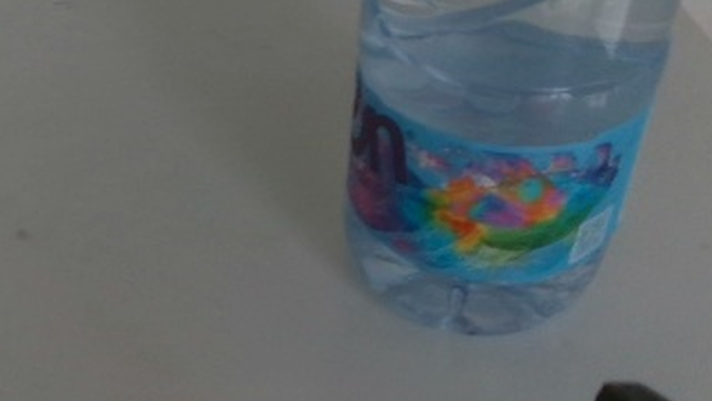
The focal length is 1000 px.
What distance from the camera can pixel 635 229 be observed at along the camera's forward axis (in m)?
0.293

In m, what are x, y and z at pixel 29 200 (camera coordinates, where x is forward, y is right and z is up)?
(0.282, -0.094, 0.000)

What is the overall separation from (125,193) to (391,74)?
106 millimetres

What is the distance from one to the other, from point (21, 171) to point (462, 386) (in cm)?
14.4

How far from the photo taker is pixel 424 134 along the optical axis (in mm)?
217

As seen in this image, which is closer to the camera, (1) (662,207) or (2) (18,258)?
(2) (18,258)

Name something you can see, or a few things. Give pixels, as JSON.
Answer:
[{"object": "upright water bottle", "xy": [511, 118]}]

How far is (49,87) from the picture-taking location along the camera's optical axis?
12.89 inches

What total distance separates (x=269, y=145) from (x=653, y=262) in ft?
0.375

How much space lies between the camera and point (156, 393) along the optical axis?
23.3 cm

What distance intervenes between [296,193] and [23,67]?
0.115m

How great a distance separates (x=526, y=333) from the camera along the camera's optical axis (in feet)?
0.849

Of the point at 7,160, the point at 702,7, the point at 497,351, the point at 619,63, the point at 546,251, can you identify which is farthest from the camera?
the point at 702,7

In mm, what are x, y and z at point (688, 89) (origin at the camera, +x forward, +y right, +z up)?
(354, 111, 37)

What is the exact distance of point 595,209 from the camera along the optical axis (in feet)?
0.758

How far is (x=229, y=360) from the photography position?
24.3 centimetres

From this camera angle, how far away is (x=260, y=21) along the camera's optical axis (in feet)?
1.213

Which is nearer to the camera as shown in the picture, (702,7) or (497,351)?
(497,351)
